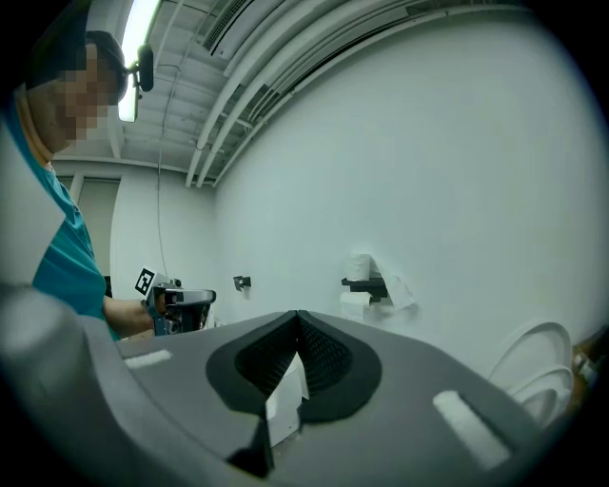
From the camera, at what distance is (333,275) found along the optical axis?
2.318 ft

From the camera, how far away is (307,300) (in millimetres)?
815

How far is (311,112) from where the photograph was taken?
2.709ft

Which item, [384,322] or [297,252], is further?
[297,252]

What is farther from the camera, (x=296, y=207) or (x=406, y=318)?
(x=296, y=207)

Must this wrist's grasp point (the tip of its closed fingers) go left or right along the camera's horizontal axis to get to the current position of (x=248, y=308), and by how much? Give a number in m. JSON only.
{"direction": "left", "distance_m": 0.524}

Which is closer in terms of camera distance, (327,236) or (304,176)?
(327,236)

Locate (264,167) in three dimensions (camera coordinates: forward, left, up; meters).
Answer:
(1.187, 0.337, 0.660)

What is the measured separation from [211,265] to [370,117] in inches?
97.86

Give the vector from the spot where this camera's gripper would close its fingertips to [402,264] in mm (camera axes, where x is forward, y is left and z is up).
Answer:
(391, -401, -39)

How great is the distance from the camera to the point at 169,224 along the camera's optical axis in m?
1.69

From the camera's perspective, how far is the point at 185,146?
1483 mm

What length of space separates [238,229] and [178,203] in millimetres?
1382

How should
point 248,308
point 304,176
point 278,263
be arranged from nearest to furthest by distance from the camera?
1. point 304,176
2. point 278,263
3. point 248,308

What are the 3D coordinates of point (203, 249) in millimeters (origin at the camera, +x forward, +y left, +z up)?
(1973, 1521, -127)

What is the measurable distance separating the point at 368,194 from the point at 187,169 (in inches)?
103.62

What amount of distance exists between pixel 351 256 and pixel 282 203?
643mm

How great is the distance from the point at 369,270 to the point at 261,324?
0.60m

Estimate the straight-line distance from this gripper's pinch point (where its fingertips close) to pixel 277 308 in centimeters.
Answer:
102.3

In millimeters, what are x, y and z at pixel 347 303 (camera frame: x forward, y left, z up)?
(530, -182, -247)

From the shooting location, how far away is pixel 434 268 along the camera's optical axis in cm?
41.4

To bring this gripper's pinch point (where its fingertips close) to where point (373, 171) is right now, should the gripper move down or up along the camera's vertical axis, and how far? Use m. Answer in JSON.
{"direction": "up", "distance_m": 0.370}

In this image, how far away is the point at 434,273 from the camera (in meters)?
0.41

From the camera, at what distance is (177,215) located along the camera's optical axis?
1.79 m

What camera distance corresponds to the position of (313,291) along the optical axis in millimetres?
790

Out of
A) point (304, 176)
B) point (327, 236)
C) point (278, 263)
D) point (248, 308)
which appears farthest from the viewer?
point (248, 308)

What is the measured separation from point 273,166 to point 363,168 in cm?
76.0
